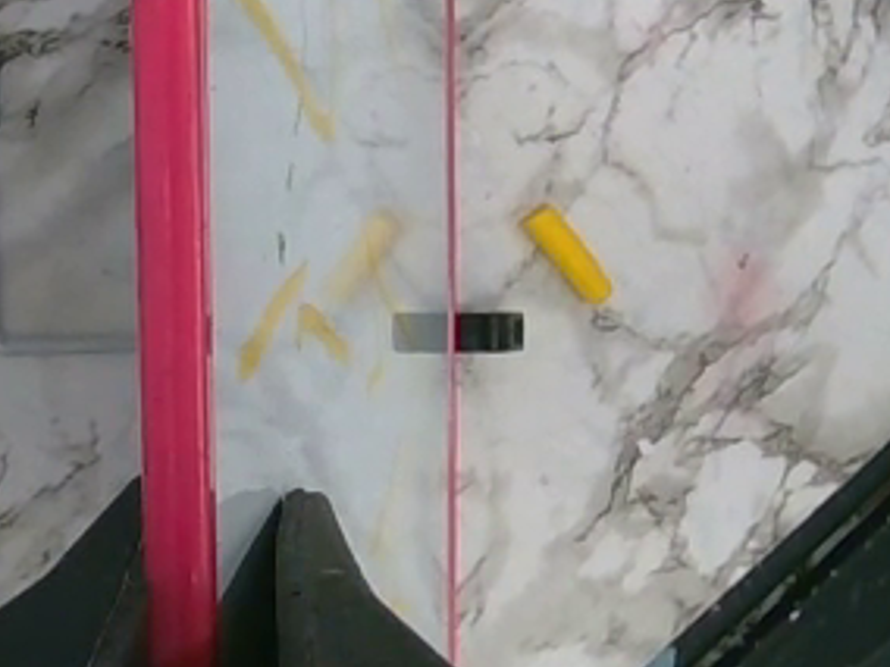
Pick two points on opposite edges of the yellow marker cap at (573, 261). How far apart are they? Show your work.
True size ≈ 4.1 cm
Opposite edges: (533, 210), (603, 298)
Size in the image = √((603 − 533)² + (298 − 210)²) = 112 px
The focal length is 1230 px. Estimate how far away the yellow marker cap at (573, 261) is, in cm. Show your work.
Depth = focal length × true size / size in the image = 1230 × 4.1 / 112 = 45.0 cm
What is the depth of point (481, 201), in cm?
42.2
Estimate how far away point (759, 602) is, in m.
0.489
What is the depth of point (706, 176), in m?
0.461
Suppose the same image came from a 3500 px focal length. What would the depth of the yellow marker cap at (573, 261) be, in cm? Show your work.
Depth = focal length × true size / size in the image = 3500 × 4.1 / 112 = 128.1 cm
